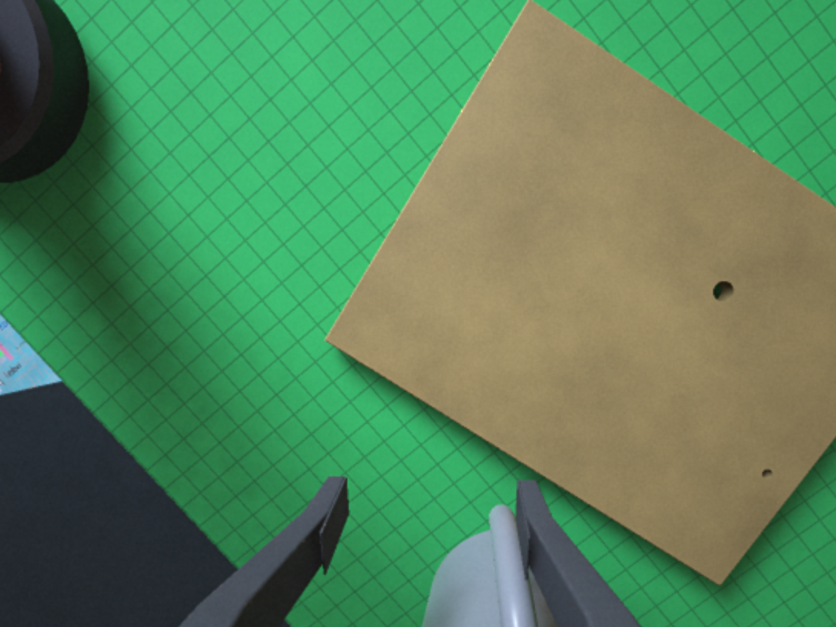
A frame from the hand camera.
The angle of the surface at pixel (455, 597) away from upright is 4°.
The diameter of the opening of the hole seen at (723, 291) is 0.9 centimeters.
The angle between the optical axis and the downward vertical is 7°.
